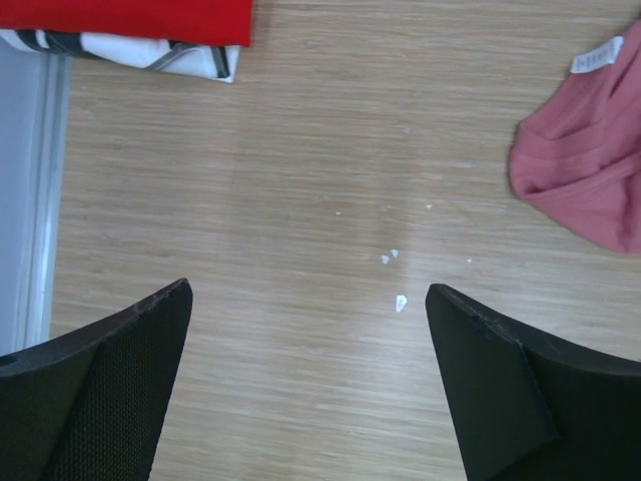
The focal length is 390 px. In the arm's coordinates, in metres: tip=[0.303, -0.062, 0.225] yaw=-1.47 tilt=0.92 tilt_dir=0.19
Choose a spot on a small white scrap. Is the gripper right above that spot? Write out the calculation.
Small white scrap: at (402, 301)
Going straight down, the gripper lands at: (341, 271)
Offset right in the image ~ 0.054 m
Offset up in the image ~ -0.027 m
Image right, in the arm's axes = (cos(yaw), sin(yaw)) = (cos(-1.47), sin(-1.47)) = (0.101, -0.995)
Image up, in the arm's axes = (-sin(yaw), cos(yaw)) = (0.995, 0.101)
Move = offset right * image right + offset up * image up = 0.054 * (0.101, -0.995) + (-0.027) * (0.995, 0.101) = (-0.021, -0.056) m
Goal = tip + move = (0.303, -0.062) + (-0.021, -0.056) = (0.282, -0.118) m
Distance to move = sqrt((-0.021)**2 + (-0.056)**2) = 0.060 m
Lined up (within 0.02 m)? 0.060 >= 0.02, so no
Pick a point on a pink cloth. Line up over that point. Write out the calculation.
Pink cloth: at (575, 157)
Going straight down, the gripper lands at: (341, 271)
Offset right in the image ~ 0.193 m
Offset up in the image ~ 0.093 m
Image right, in the arm's axes = (cos(yaw), sin(yaw)) = (cos(-1.47), sin(-1.47)) = (0.101, -0.995)
Image up, in the arm's axes = (-sin(yaw), cos(yaw)) = (0.995, 0.101)
Move = offset right * image right + offset up * image up = 0.193 * (0.101, -0.995) + 0.093 * (0.995, 0.101) = (0.112, -0.183) m
Goal = tip + move = (0.303, -0.062) + (0.112, -0.183) = (0.415, -0.245) m
Distance to move = sqrt(0.112**2 + (-0.183)**2) = 0.215 m
Lined up before moving (within 0.02 m)? 0.215 >= 0.02, so no
